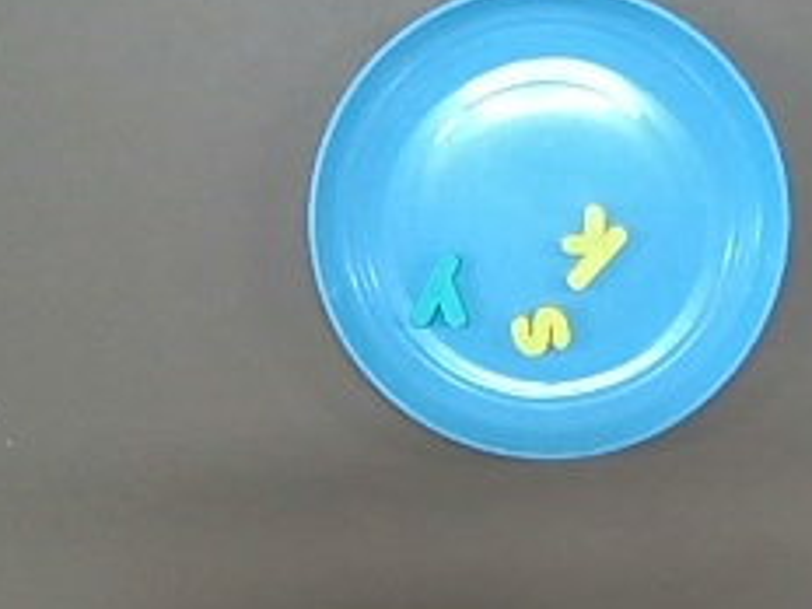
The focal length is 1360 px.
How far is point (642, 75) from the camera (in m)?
0.571
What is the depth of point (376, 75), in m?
0.559
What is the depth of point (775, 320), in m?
0.588
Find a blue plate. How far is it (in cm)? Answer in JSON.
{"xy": [547, 180], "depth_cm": 57.7}
